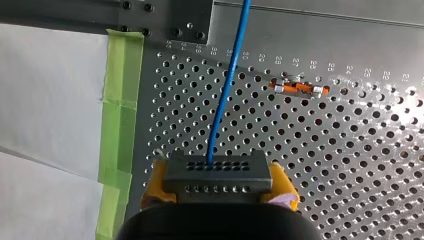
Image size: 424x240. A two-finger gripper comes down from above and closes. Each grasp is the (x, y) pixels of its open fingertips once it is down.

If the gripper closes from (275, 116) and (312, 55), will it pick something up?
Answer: Yes

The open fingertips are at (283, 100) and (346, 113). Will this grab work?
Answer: No

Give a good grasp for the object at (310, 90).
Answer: [[291, 107], [298, 68]]

